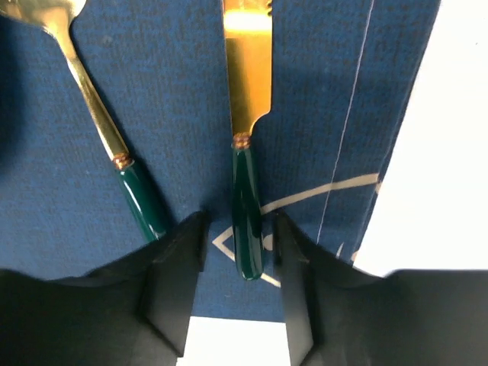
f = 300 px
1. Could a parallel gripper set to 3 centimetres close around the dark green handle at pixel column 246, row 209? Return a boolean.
True
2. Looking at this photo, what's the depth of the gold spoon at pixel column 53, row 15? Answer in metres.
0.101 metres
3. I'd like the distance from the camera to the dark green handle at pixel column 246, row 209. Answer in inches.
5.3 inches
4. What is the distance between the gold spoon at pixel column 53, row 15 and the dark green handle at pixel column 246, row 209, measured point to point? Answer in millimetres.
101 millimetres
